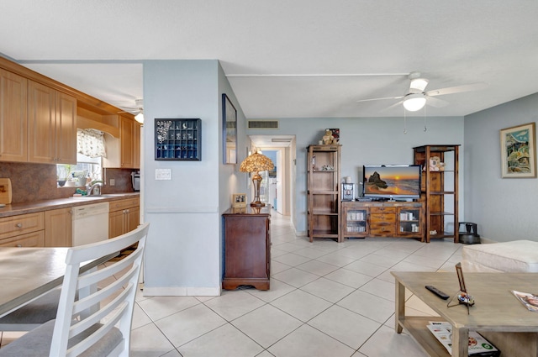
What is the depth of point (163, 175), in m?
2.346
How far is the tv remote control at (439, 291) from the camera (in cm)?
145.7
